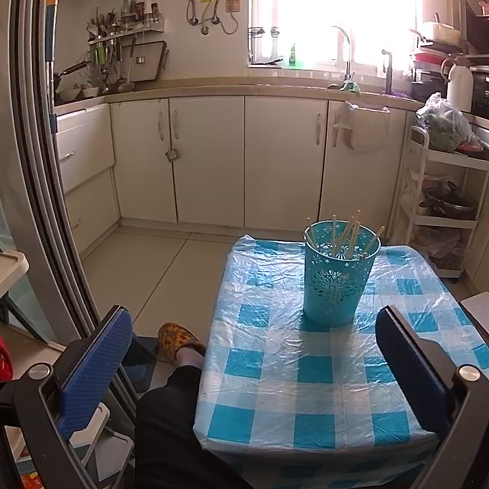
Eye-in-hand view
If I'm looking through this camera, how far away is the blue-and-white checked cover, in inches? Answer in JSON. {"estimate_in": 16.5}
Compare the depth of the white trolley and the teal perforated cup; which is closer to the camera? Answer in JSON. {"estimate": "teal perforated cup"}
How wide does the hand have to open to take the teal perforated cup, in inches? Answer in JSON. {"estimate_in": 4.3}
